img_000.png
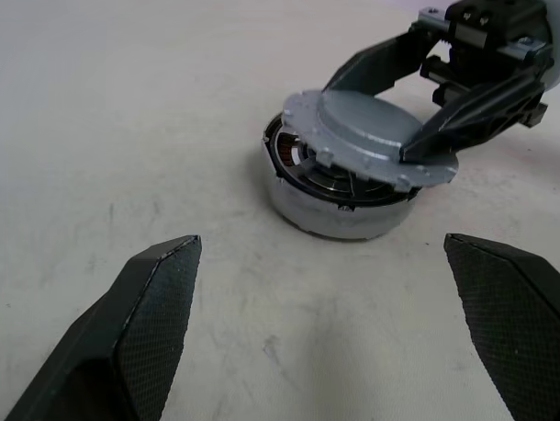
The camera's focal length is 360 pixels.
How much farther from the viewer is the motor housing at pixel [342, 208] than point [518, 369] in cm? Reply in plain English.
Around 10.2 cm, I think.
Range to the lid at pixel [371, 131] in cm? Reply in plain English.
It's 16.4 cm away.
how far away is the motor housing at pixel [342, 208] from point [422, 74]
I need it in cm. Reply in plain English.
Around 10.3 cm, point to point.
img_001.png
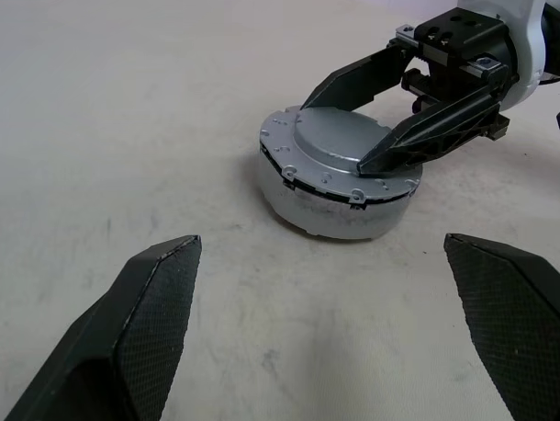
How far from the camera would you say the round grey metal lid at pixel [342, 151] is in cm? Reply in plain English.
Roughly 18.2 cm.
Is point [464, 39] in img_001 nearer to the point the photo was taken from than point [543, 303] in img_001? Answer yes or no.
no
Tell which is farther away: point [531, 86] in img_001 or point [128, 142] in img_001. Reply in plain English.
Point [128, 142] in img_001 is further.
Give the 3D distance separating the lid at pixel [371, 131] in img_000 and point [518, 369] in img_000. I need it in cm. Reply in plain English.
Straight line: 11.5 cm.
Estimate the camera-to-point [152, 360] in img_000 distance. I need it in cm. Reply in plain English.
Its depth is about 6.8 cm.
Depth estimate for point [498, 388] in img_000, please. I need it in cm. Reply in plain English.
Close to 7.7 cm.
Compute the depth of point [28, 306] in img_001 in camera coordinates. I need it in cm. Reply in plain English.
Its depth is about 15.2 cm.
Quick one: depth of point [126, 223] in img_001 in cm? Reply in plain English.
That's 19.4 cm.
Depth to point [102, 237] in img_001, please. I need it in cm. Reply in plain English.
Roughly 18.4 cm from the viewpoint.
